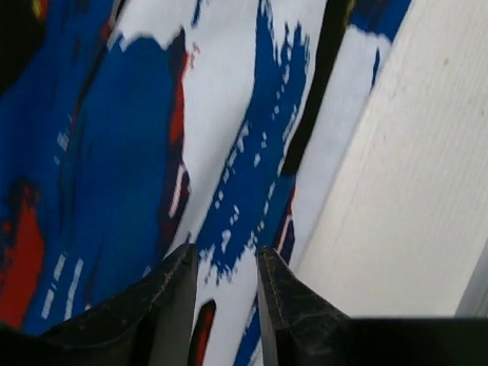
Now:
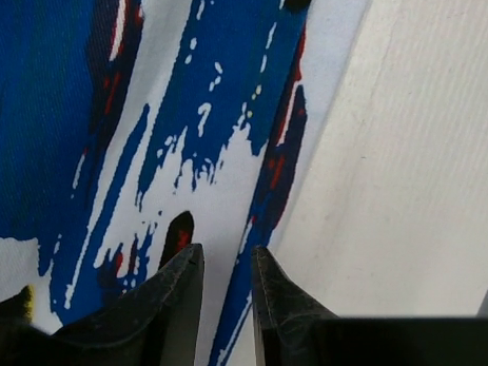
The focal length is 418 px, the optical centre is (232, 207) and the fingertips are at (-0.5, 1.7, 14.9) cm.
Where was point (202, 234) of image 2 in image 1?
[221, 314]
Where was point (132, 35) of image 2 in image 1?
[182, 202]
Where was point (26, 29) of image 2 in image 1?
[122, 197]
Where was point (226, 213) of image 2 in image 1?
[238, 301]
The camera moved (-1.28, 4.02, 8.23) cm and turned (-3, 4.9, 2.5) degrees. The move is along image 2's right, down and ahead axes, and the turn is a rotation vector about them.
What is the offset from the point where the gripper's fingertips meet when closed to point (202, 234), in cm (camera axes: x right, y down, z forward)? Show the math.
Match in image 1: (221, 314)
Lens distortion: small
Corrected for the turn = (221, 314) rotated by (3, -4.9, -2.5) degrees = (190, 293)
Disparity in y = 293 - 234 = 59 px
Pixels from centre = 293 - 207 = 86 px
Depth = (focal length * move down - pixels from centre * move ahead) / disparity = (418 * 4.02 - 86 * 8.23) / 59 = (1680.36 - 707.78) / 59 = 972.58 / 59 = 16.5 cm
Right of the camera = (x - centre x) * depth / focal length = (202 - 232) * 16.5 / 418 = -1.2 cm
Down from the camera = (y - centre y) * depth / focal length = (234 - 207) * 16.5 / 418 = 1.1 cm
Offset = (right, down, depth) - fingertips = (-1.2, 1.1, 16.5) - (-0.5, 1.7, 14.9) = (-0.7, -0.6, 1.6) cm
Between the fingers? maybe
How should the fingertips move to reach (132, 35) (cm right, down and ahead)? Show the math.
Match in image 1: (182, 202)
Lens distortion: small
Corrected for the turn = (182, 202) rotated by (3, -4.9, -2.5) degrees = (144, 183)
Disparity in y = 183 - 35 = 148 px
Pixels from centre = 183 - 207 = -24 px
Depth = (focal length * move down - pixels from centre * move ahead) / disparity = (418 * 4.02 - (-24) * 8.23) / 148 = (1680.36 - (-197.52)) / 148 = 1877.88 / 148 = 12.7 cm
Right of the camera = (x - centre x) * depth / focal length = (132 - 232) * 12.7 / 418 = -3.0 cm
Down from the camera = (y - centre y) * depth / focal length = (35 - 207) * 12.7 / 418 = -5.2 cm
Offset = (right, down, depth) - fingertips = (-3.0, -5.2, 12.7) - (-0.5, 1.7, 14.9) = (-2.5, -6.9, -2.2) cm
Between the fingers? no
